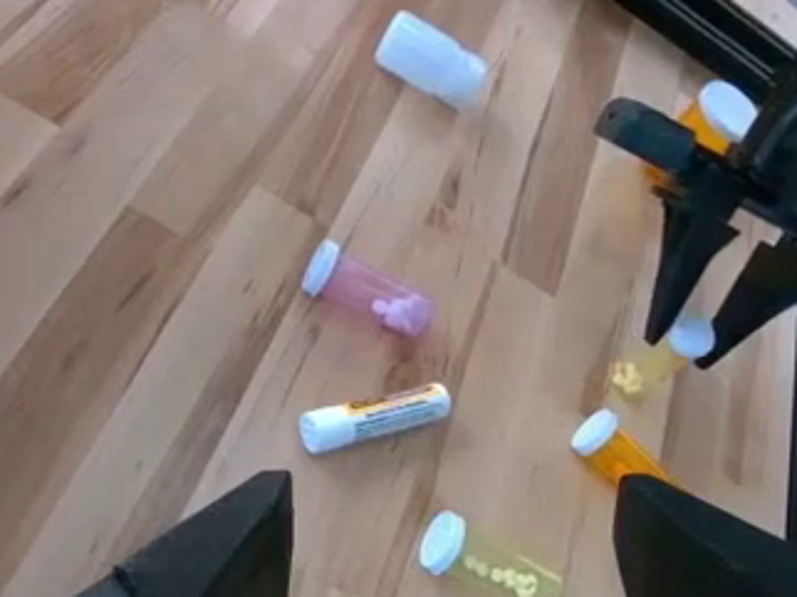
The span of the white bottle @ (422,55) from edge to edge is thirty-five millimetres.
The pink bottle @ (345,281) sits three hundred ninety-three millimetres from the camera.
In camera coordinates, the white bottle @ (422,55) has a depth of four hundred sixty-seven millimetres.
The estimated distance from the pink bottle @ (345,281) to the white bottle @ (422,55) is one hundred sixty-three millimetres.
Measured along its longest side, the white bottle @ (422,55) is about sixty-six millimetres.
